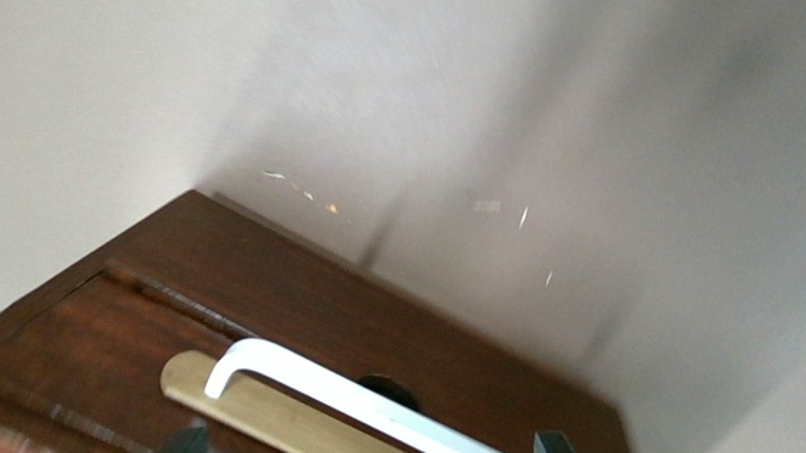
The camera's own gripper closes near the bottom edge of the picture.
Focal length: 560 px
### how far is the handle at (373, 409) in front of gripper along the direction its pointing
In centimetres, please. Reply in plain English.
For the fingertips to be even with the handle at (373, 409), the arm must advance 6.7 cm.

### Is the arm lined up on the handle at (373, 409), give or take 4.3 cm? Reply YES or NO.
YES

